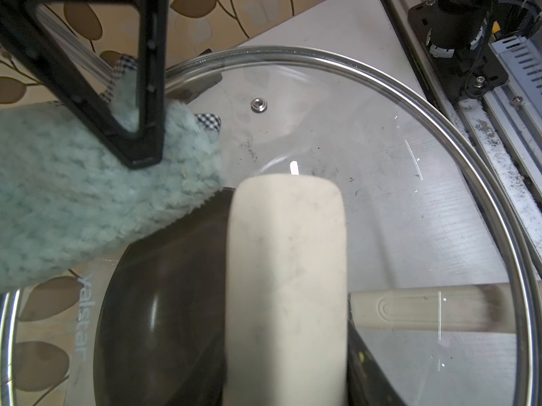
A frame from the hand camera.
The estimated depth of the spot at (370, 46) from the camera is 40.0 cm.
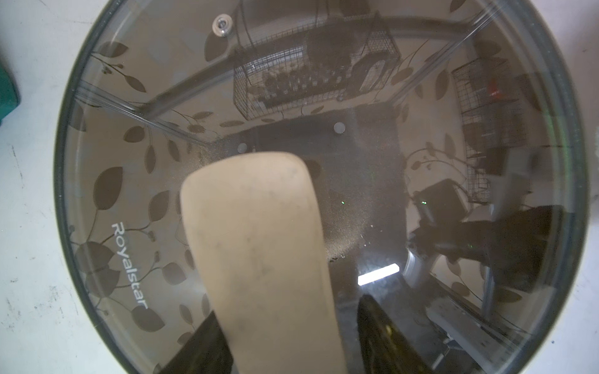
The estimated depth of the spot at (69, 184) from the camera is 13.6 cm.
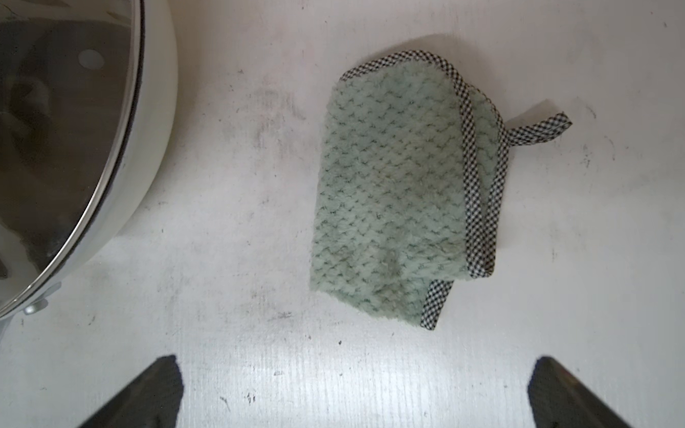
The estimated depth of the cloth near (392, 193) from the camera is 20.6 cm.
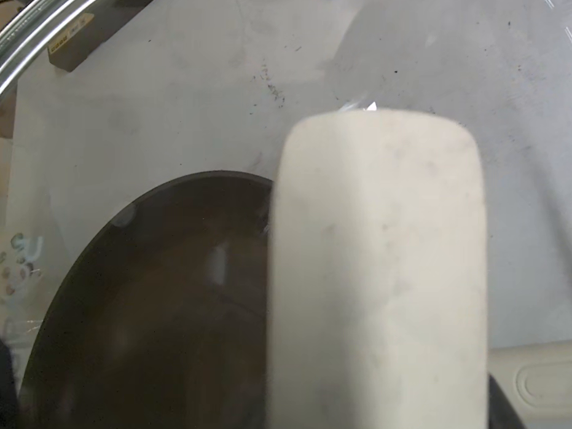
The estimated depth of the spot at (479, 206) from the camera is 8.6 cm.
